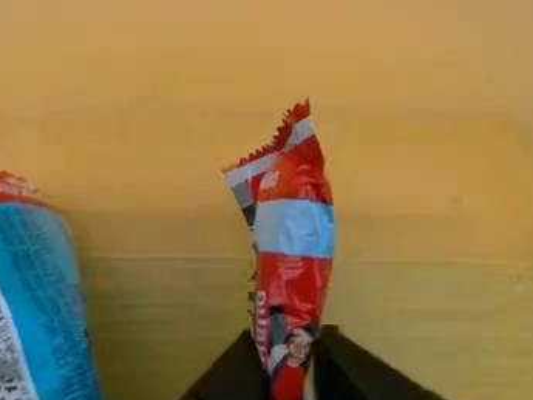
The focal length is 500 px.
Please estimate the fingertips' distance from the granola bar near (291, 250). Answer in a sentence.
I estimate 27 millimeters.
